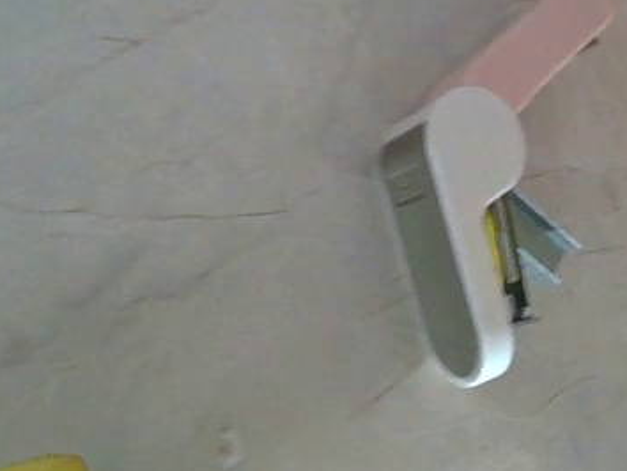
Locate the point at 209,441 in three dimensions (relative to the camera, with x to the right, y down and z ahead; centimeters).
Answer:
(-2.2, 4.5, 15.3)

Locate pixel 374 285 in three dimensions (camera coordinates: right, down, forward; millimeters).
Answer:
(15, 12, 170)

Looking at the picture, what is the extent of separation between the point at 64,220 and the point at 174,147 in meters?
0.028

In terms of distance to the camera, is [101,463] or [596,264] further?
[596,264]

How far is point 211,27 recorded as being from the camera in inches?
6.50

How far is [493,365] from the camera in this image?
15.1 centimetres

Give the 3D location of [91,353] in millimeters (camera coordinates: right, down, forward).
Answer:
(-46, 24, 148)

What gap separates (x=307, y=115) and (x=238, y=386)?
0.216 feet

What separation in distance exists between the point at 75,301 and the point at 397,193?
2.95 inches

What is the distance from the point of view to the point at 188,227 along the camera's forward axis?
6.20 inches

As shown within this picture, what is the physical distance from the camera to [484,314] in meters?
0.149

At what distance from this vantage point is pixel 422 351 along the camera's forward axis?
0.171 meters

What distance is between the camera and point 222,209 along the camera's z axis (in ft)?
0.526

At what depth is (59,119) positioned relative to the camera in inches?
5.98

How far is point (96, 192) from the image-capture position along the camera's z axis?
0.500 feet

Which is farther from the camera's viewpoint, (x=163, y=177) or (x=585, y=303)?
(x=585, y=303)

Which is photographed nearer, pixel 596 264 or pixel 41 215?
pixel 41 215

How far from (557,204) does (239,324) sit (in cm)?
9.5

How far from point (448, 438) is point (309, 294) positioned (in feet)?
0.166

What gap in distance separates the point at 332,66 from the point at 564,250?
8.1 cm

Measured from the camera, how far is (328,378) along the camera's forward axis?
0.163 meters
